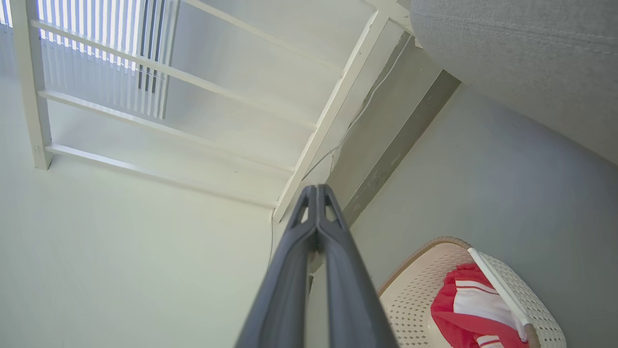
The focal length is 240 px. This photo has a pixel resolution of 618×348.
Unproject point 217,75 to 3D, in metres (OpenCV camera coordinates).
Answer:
(-0.335, -0.359, 0.853)

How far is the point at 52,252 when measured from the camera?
2.376ft

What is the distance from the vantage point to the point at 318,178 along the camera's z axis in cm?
107.3

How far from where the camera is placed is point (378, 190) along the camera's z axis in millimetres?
786

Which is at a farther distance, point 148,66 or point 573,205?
point 148,66

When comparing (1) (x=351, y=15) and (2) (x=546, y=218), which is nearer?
(2) (x=546, y=218)

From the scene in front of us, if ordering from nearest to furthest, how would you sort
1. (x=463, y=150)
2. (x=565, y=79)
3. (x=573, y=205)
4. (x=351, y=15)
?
(x=565, y=79) → (x=573, y=205) → (x=463, y=150) → (x=351, y=15)

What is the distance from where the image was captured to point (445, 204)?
550 mm

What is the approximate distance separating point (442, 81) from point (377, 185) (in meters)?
0.346

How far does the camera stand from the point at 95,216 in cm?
78.8

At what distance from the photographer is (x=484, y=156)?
49.6 cm

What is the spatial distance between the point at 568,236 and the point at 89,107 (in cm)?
113.9

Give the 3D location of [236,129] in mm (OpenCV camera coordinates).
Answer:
(-296, -181, 959)

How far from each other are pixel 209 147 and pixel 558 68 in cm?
82.6

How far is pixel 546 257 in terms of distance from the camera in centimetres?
35.3

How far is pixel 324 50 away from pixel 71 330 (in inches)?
48.80

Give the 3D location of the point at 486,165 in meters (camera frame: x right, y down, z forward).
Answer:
(0.366, -0.018, 0.486)

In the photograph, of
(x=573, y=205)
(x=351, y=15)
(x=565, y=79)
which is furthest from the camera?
(x=351, y=15)

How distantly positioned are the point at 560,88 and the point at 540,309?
1.002ft

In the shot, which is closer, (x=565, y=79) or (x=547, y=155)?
(x=565, y=79)

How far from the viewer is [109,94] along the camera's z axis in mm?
769

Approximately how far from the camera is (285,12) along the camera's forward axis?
0.762m

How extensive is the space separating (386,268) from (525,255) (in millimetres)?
346
